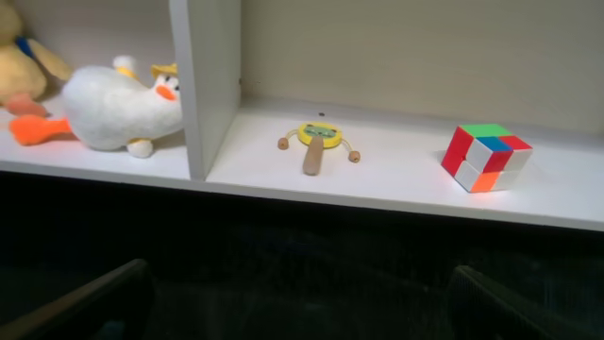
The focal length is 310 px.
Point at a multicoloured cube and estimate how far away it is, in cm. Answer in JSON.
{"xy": [487, 155], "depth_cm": 27.3}
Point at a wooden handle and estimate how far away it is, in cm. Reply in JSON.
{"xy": [311, 166], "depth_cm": 29.8}
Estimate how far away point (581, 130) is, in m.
0.453
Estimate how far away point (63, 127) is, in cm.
29.1
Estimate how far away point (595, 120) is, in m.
0.444
